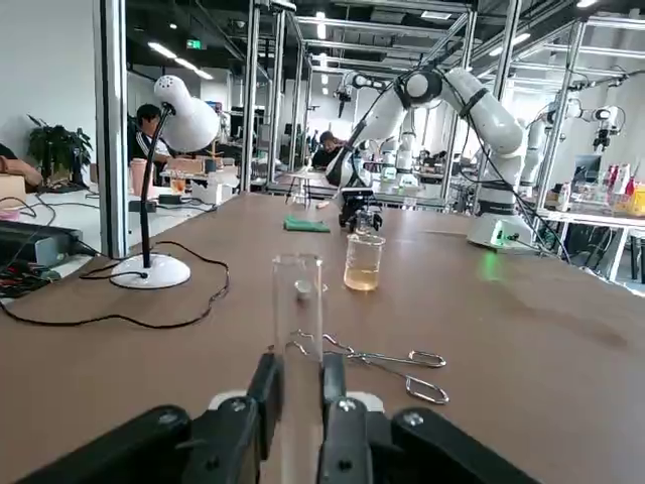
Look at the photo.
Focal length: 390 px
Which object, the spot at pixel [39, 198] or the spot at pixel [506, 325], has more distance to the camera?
spot at pixel [39, 198]
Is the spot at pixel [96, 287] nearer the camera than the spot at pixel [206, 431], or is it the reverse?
spot at pixel [206, 431]
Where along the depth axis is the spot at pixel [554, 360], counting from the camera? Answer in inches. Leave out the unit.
22.1
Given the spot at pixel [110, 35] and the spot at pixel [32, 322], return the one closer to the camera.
spot at pixel [32, 322]
